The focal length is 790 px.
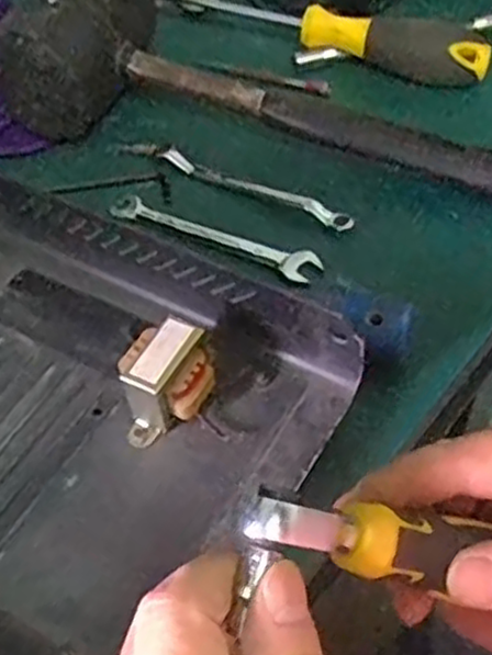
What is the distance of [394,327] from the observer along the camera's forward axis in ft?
1.15

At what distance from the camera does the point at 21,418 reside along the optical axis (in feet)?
1.14

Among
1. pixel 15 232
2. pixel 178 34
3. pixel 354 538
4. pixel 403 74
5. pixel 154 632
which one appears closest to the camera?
pixel 154 632

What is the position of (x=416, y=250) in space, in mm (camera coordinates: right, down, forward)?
(89, -39, 414)

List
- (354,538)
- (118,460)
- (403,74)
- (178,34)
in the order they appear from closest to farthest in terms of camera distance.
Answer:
1. (354,538)
2. (118,460)
3. (403,74)
4. (178,34)

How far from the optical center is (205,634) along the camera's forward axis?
0.597ft

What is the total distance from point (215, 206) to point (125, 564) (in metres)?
0.21

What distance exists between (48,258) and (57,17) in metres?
0.14

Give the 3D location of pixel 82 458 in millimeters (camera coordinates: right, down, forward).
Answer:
(-68, 55, 330)

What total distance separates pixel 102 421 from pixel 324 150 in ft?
0.64

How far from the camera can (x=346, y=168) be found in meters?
0.43

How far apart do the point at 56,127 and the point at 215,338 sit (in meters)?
0.18

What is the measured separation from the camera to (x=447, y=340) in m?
0.38

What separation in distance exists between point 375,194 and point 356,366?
13.0cm

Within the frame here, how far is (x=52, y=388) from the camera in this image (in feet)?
1.16

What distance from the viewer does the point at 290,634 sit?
0.628 ft

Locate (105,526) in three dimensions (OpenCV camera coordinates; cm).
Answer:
(-5.6, 7.9, 31.0)

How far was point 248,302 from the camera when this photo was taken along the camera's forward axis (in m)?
0.34

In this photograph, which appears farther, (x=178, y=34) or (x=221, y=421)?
(x=178, y=34)

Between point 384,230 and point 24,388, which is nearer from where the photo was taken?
point 24,388

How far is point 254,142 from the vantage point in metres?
0.46

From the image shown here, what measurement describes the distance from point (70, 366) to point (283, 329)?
9.8cm
